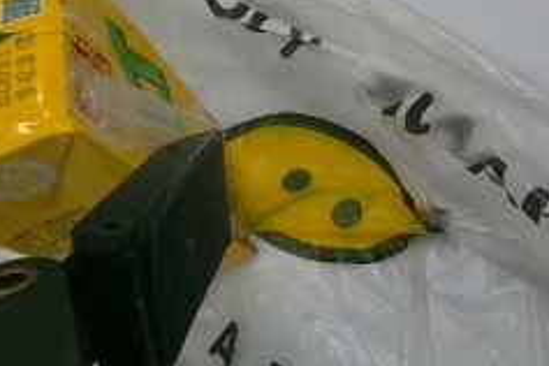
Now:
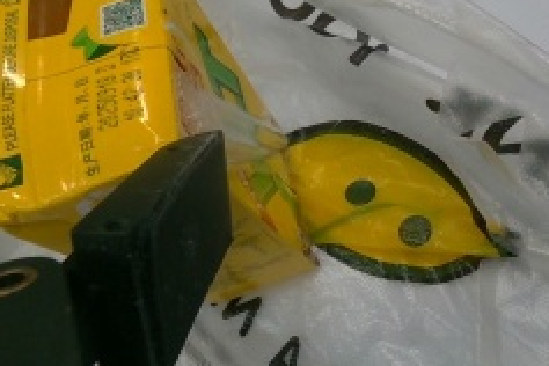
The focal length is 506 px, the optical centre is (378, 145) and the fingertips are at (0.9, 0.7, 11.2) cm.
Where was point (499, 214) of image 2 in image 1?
[424, 192]
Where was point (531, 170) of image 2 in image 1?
[448, 147]
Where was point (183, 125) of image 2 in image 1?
[79, 104]
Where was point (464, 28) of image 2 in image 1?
[370, 12]
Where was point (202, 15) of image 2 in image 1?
[118, 10]
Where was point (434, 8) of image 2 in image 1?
out of view
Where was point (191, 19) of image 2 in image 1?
[101, 13]
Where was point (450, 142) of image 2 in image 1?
[377, 126]
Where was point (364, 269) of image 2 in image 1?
[300, 254]
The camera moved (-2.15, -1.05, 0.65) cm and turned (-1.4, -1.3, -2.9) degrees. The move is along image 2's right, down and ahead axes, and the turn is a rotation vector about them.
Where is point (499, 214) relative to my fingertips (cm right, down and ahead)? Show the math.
In image 1: (424, 192)
Lens distortion: small
Corrected for the turn = (424, 192) rotated by (1.4, 1.3, 2.9) degrees = (433, 182)
Disparity in x = 433 - 499 = -66 px
Pixels from centre = 433 - 378 = 55 px
Depth = (focal length * move right - pixels from centre * move ahead) / disparity = (506 * (-2.15) - 55 * 0.65) / (-66) = (-1087.9 - 35.75) / (-66) = -1123.65 / (-66) = 17.0 cm
Right of the camera = (x - centre x) * depth / focal length = (499 - 378) * 17.0 / 506 = 4.1 cm
Down from the camera = (y - centre y) * depth / focal length = (214 - 145) * 17.0 / 506 = 2.3 cm
From the fingertips = (right, down, depth) - fingertips = (4.1, 2.3, 17.0) - (0.9, 0.7, 11.2) = (3.2, 1.6, 5.8) cm
Between the fingers? no
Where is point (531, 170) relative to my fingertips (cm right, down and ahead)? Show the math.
In image 1: (448, 147)
Lens distortion: small
Corrected for the turn = (448, 147) rotated by (1.4, 1.3, 2.9) degrees = (460, 138)
Disparity in x = 460 - 531 = -71 px
Pixels from centre = 460 - 378 = 82 px
Depth = (focal length * move right - pixels from centre * move ahead) / disparity = (506 * (-2.15) - 82 * 0.65) / (-71) = (-1087.9 - 53.3) / (-71) = -1141.2 / (-71) = 16.1 cm
Right of the camera = (x - centre x) * depth / focal length = (531 - 378) * 16.1 / 506 = 4.9 cm
Down from the camera = (y - centre y) * depth / focal length = (170 - 145) * 16.1 / 506 = 0.8 cm
From the fingertips = (right, down, depth) - fingertips = (4.9, 0.8, 16.1) - (0.9, 0.7, 11.2) = (4.0, 0.1, 4.9) cm
Between the fingers? no
